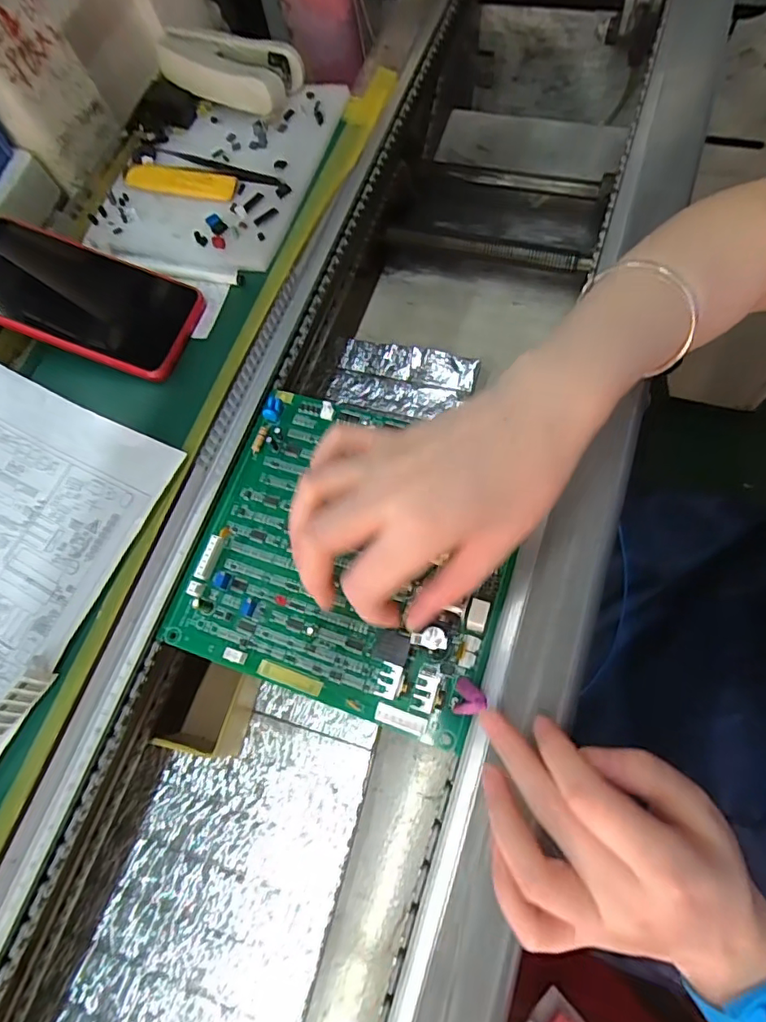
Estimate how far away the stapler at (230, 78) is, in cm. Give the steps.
Endpoints: (157, 57), (303, 85)
Real span ~ 12.1 cm
Span in pixels = sqrt((303 - 157)**2 + (85 - 57)**2) = 149 px
Focal length ~ 540 px
Depth = focal length * real span / span in pixels = 540 * 12.1 / 149 = 43.9 cm
